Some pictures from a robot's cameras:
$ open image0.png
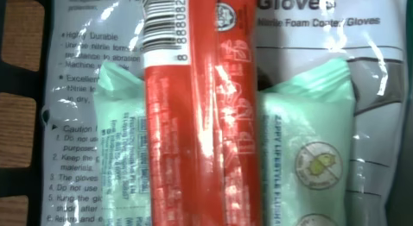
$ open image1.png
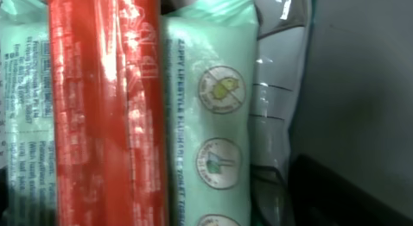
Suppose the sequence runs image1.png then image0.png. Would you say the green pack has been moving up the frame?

no

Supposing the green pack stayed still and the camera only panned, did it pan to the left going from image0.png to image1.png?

no

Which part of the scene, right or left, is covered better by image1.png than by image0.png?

right

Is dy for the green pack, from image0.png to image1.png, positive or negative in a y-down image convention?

negative

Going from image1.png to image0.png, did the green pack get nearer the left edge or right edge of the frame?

right edge

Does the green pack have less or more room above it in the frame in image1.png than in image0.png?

less

